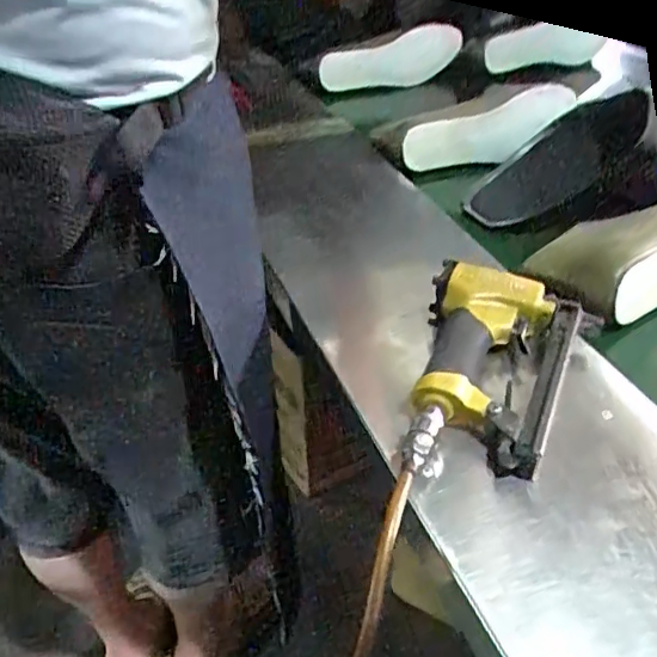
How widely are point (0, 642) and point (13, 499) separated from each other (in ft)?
1.377

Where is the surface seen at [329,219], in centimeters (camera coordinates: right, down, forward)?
(0.1, -16.0, 101.6)

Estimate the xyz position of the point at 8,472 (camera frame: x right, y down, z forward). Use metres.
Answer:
(-0.359, 0.162, 0.779)

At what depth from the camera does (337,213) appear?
1002 millimetres

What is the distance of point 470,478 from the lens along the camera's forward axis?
499mm

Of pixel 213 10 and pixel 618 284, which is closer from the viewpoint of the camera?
pixel 213 10

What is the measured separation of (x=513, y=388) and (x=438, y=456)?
0.078 metres

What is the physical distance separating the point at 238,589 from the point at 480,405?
0.674m

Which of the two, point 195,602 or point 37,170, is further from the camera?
point 195,602

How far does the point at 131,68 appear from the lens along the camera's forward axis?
1.522 feet

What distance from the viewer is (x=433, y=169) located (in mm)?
1012

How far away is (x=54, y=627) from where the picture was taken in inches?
42.36

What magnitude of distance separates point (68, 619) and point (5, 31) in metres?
0.941

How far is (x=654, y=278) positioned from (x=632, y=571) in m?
0.319

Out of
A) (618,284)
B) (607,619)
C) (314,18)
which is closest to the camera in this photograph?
(607,619)

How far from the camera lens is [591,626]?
1.337ft

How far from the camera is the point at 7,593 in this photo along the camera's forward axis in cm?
108.3

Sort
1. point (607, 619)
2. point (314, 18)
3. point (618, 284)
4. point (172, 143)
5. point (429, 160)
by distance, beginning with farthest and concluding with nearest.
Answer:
point (429, 160) → point (314, 18) → point (618, 284) → point (172, 143) → point (607, 619)

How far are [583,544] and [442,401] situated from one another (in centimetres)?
13.8

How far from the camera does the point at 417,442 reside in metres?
0.486

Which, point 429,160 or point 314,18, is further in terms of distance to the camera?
point 429,160

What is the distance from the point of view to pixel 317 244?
1032mm

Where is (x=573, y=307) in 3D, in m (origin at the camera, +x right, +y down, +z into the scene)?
(0.211, -0.018, 0.596)
